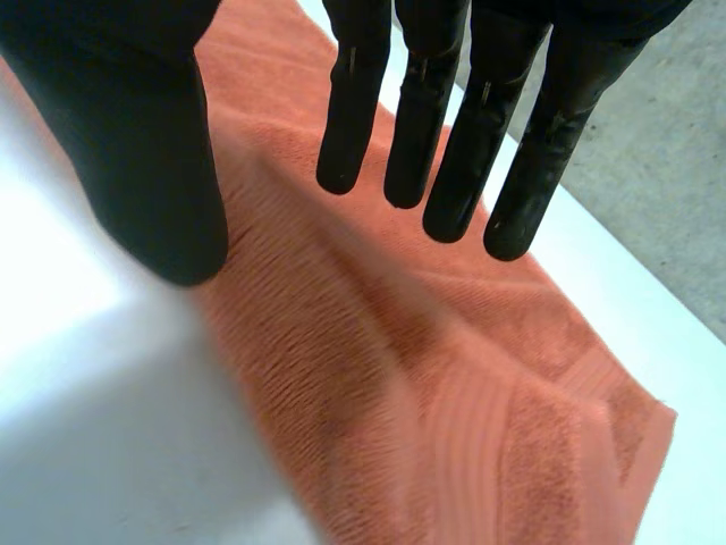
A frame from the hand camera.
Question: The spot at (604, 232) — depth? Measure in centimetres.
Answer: Roughly 57.6 centimetres.

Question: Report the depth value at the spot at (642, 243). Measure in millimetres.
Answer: I'd say 574 millimetres.

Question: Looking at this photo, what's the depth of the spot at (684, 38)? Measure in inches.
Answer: 19.6 inches from the camera.

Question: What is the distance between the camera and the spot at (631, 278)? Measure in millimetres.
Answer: Approximately 514 millimetres.

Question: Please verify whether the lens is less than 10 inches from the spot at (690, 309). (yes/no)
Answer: No

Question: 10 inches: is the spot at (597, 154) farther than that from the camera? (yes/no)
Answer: Yes

